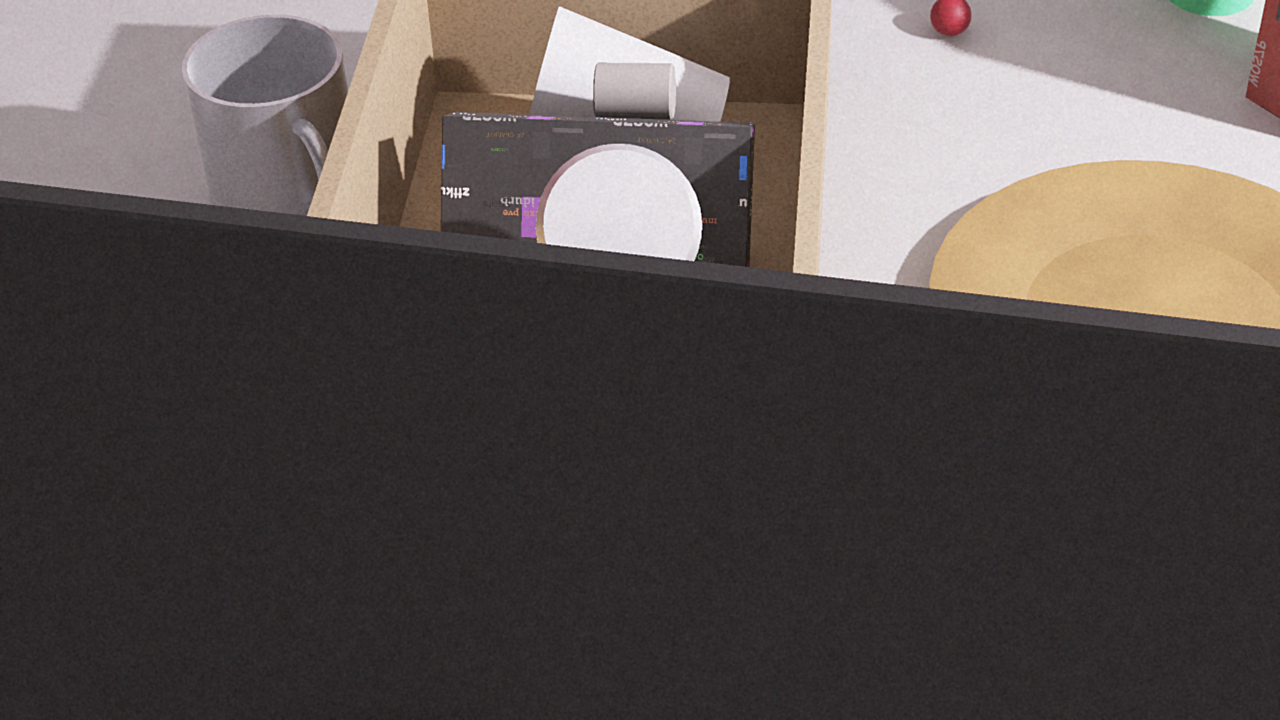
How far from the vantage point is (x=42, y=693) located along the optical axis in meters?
0.653

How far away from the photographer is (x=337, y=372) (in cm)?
52.8

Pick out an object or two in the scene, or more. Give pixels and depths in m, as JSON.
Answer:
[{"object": "ball", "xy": [950, 17], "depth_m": 1.379}, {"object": "can", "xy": [621, 204], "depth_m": 1.092}]

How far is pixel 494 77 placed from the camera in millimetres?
1352

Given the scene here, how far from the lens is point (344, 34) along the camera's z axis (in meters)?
1.419

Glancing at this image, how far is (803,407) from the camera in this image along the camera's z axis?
503mm

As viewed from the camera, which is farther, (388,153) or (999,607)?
(388,153)

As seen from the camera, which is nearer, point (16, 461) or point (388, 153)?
point (16, 461)

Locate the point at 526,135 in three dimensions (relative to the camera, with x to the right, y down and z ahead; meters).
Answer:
(-0.062, -0.123, 1.170)

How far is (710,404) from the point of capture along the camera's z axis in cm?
50.9

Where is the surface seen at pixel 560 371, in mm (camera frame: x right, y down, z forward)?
(-19, 3, 512)

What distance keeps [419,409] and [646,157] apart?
578 millimetres

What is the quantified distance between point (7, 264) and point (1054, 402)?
256mm

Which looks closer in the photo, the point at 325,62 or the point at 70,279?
the point at 70,279

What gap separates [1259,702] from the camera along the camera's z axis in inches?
21.27

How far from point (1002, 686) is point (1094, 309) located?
0.128 meters

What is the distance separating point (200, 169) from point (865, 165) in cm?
40.9

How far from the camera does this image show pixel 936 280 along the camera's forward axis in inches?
47.05
